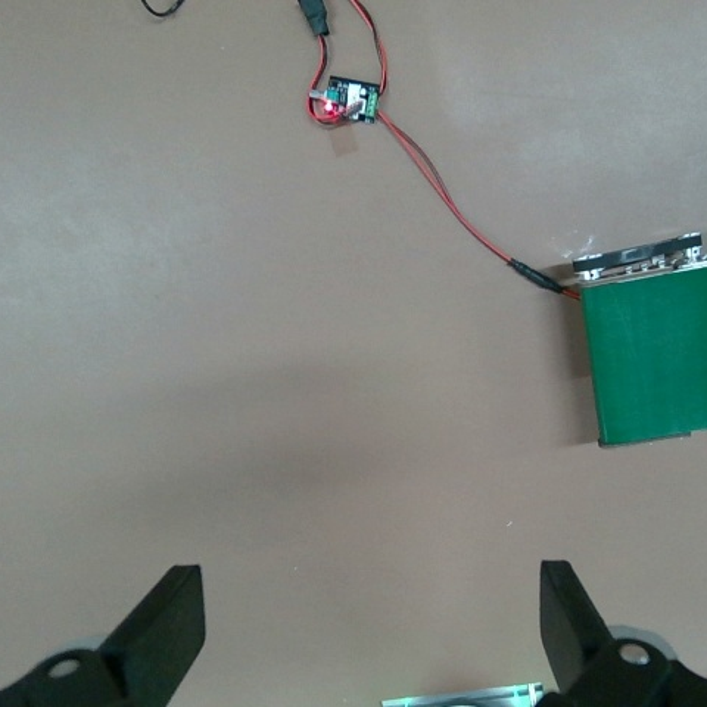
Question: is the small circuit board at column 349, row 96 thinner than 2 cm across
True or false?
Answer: false

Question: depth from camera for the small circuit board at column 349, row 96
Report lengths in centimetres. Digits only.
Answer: 53.2

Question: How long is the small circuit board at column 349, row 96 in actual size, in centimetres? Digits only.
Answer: 5.3

